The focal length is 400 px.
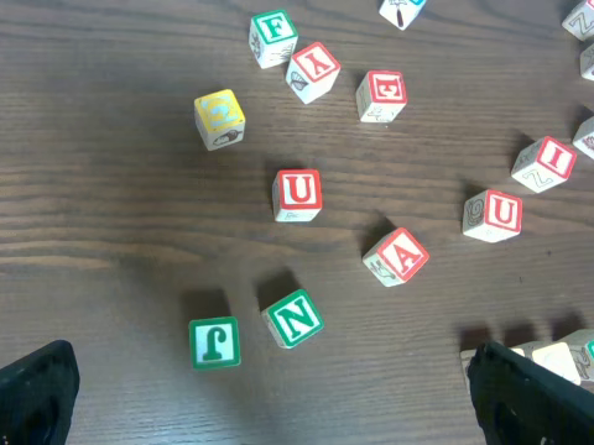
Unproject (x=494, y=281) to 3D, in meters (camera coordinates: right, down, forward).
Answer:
(0.158, 0.047, 0.334)

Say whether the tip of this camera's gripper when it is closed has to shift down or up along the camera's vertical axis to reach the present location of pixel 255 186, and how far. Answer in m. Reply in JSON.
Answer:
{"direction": "up", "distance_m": 0.063}

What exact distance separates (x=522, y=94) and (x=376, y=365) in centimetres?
29.3

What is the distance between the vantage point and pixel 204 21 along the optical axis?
349 mm

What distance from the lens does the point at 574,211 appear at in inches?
14.54

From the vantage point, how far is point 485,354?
9.1 centimetres

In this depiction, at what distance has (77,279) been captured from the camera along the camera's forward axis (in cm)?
26.9

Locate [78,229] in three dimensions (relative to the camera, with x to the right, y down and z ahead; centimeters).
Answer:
(-15.7, 0.5, 27.9)

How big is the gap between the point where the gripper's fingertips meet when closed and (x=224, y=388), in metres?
0.197

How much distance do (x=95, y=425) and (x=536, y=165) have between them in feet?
1.246

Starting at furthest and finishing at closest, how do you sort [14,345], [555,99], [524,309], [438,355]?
[555,99]
[524,309]
[438,355]
[14,345]

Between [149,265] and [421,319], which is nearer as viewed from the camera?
[149,265]

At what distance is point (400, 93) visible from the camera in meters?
0.330

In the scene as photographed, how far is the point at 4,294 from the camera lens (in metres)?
0.257

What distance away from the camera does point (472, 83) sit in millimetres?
388

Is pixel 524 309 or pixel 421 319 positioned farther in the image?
pixel 524 309

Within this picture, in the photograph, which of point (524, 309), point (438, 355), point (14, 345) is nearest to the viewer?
point (14, 345)

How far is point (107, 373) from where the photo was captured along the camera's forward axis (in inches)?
10.12

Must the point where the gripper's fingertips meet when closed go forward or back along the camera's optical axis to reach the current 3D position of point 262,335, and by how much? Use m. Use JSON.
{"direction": "forward", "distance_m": 0.190}

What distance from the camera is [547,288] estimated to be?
34.2 cm

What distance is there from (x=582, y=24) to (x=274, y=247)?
0.392 m

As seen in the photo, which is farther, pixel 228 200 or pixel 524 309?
pixel 524 309

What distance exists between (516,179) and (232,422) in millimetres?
309

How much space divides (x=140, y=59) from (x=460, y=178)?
29.0cm

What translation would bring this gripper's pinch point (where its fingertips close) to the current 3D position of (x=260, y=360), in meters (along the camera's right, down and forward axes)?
(-0.018, 0.063, 0.185)

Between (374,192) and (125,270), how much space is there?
202mm

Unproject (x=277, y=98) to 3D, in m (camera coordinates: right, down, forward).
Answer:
(-0.017, -0.106, 0.342)
